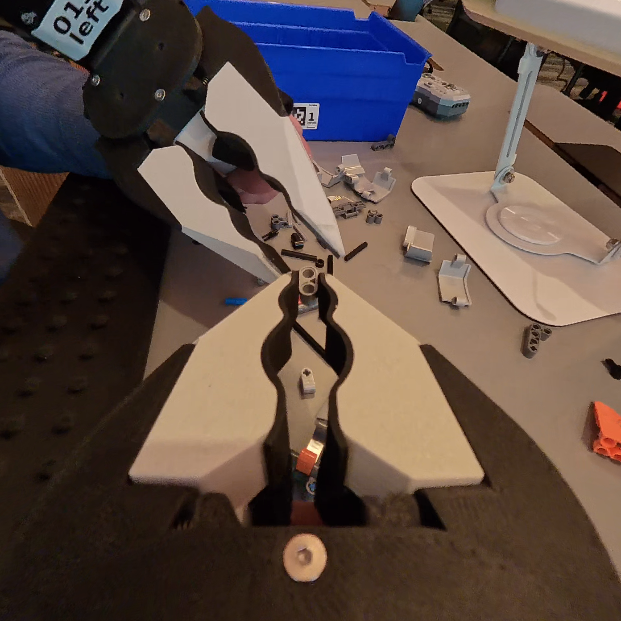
**Which has the lower depth value, the spot at column 89, row 323 or the blue bin at column 321, row 67?**
The spot at column 89, row 323.

**Which is farther from the spot the photo was taken from, the white book stand at column 530, row 242 or the black perforated mat at column 20, row 345?**
The white book stand.

**need distance the white book stand at column 530, row 242 to the grey table at column 543, row 408**
0.179 metres.

**Depth estimate for the small grey two-hole connector at column 308, row 281, please.**
0.146 metres.

